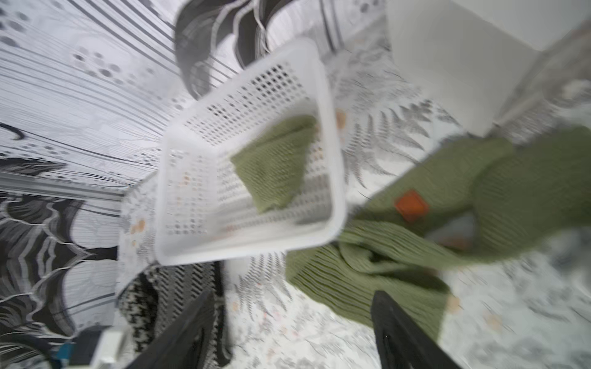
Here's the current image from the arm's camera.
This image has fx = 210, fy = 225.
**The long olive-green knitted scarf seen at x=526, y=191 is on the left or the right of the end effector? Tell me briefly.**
Right, as far as I can tell.

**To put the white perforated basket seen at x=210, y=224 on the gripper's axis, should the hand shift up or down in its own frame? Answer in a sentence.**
Move down.

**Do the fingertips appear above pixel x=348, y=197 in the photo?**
No.

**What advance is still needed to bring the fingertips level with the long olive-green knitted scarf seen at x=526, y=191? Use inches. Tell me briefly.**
Estimated 5.0 inches.

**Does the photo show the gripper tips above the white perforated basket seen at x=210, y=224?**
No.

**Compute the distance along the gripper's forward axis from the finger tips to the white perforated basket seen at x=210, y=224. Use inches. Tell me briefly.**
11.9 inches or so.

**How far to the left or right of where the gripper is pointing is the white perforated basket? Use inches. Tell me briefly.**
Roughly 7.2 inches left for the white perforated basket.

